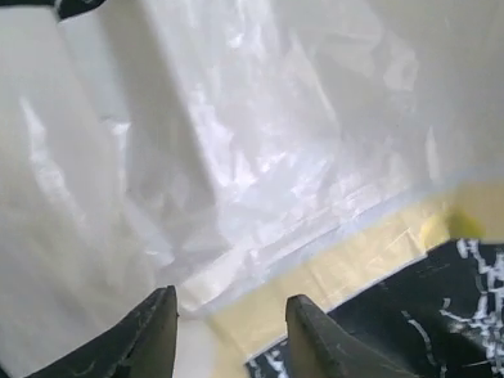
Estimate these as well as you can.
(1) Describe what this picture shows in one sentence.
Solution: Two dark gripper fingers are in front of crinkled, shiny whitish sheet-like material with a pale yellow strip, next to a black surface with white markings.
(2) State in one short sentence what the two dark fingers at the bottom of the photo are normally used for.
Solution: They are used to grip and hold objects.
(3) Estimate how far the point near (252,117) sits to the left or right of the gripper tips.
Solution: 0.7 centimeters to the right
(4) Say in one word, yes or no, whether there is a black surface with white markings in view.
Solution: Yes
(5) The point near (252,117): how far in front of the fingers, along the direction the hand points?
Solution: Approx. 11.6 centimeters
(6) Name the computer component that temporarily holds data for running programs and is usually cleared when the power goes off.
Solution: RAM (random-access memory)
